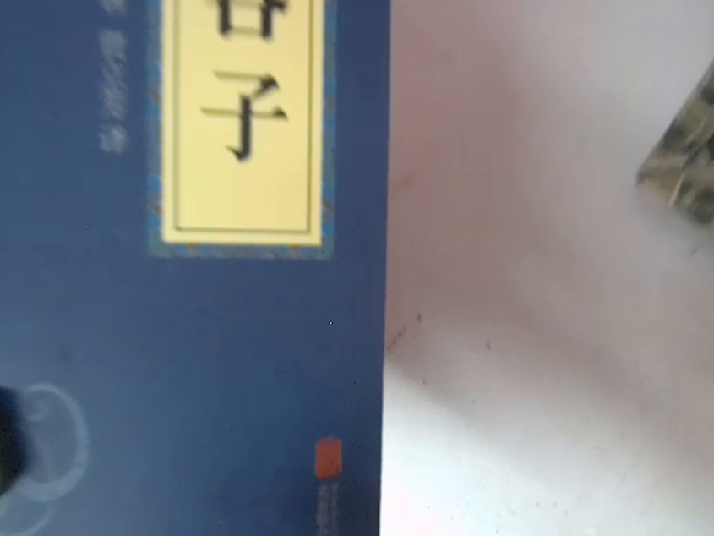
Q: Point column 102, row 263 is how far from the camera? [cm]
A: Looks like 10 cm.
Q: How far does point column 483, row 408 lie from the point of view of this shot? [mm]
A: Roughly 186 mm from the viewpoint.
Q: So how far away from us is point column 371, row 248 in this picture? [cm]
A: 11 cm, roughly.
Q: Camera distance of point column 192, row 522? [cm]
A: Somewhere near 11 cm.
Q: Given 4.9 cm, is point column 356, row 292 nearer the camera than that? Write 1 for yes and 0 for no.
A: 0
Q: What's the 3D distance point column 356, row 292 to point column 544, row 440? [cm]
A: Just about 10 cm.
